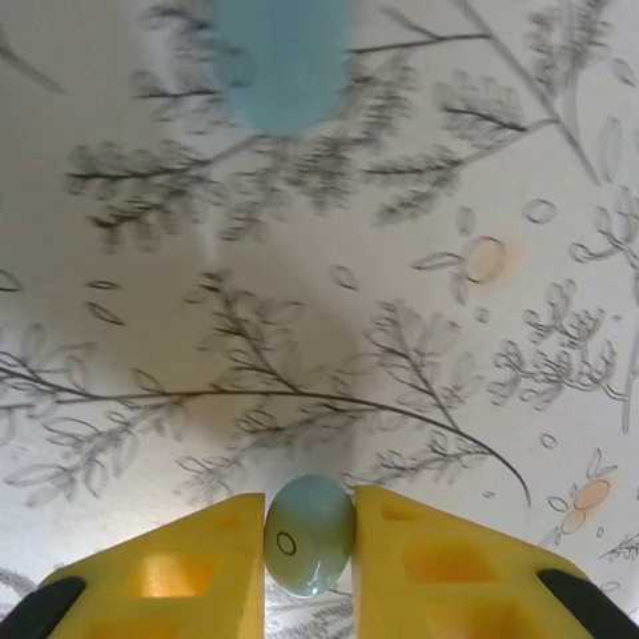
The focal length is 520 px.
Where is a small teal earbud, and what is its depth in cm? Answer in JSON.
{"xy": [309, 535], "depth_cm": 8.4}
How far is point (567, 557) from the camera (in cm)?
15.8
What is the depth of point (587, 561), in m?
0.164
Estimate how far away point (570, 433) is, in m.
0.130
